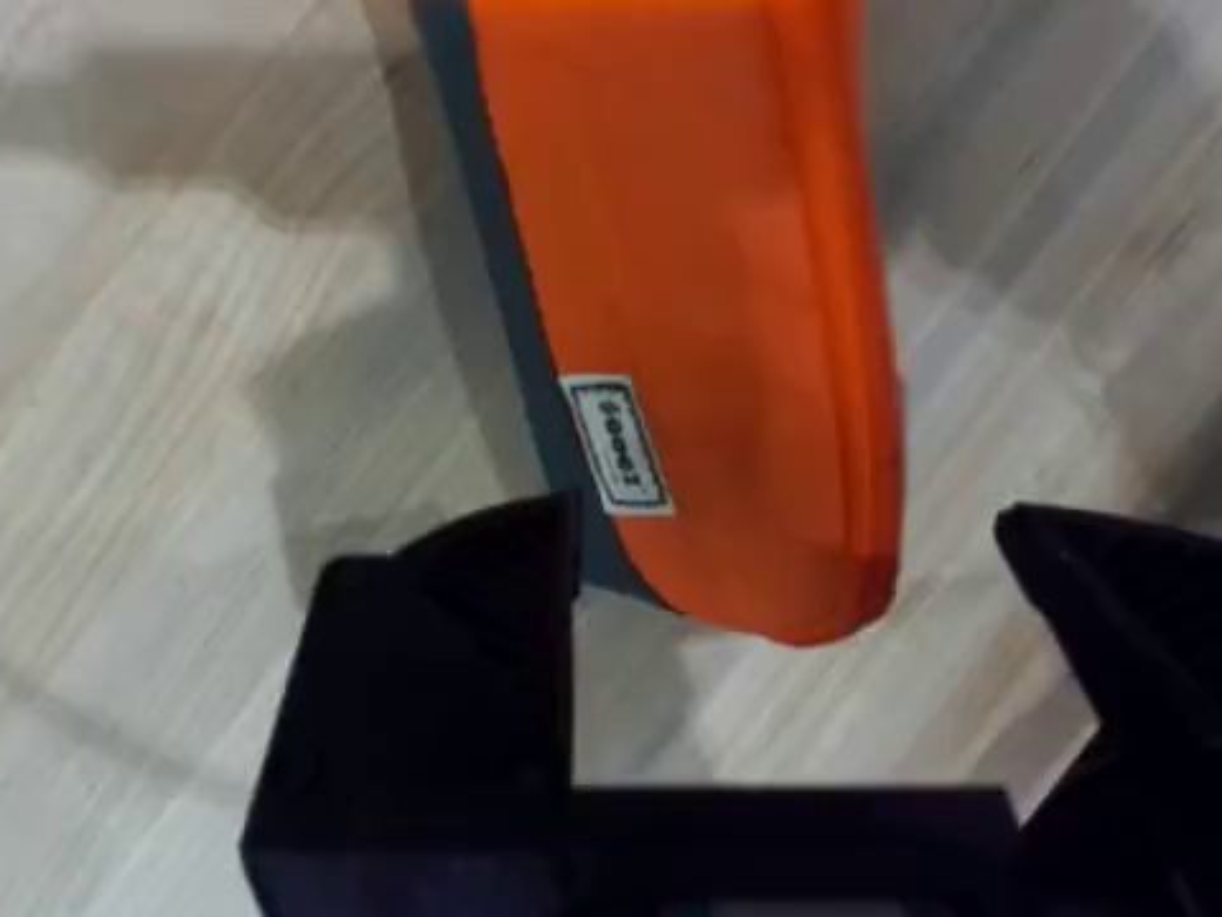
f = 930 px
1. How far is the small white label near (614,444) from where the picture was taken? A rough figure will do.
0.22 m
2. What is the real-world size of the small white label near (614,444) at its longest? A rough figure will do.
0.04 m
